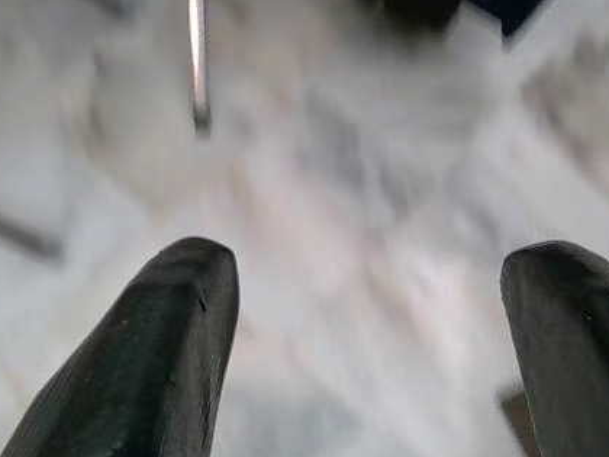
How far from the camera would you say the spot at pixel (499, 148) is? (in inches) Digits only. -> 36.0
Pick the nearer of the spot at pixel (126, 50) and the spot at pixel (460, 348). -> spot at pixel (460, 348)
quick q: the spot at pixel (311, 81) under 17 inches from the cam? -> No.
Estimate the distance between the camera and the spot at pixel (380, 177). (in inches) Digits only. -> 34.8
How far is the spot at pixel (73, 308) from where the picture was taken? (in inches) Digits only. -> 31.0
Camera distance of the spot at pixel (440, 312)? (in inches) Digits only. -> 31.7
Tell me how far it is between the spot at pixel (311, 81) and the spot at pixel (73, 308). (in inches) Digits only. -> 19.5
